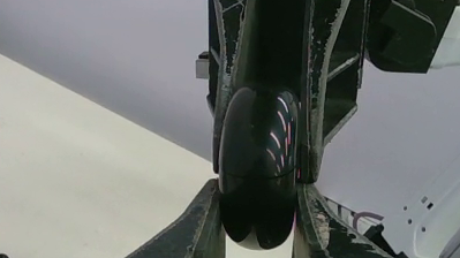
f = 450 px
fingertips → the glossy black oval charging case seen at (257, 162) (centimetres) ... 3
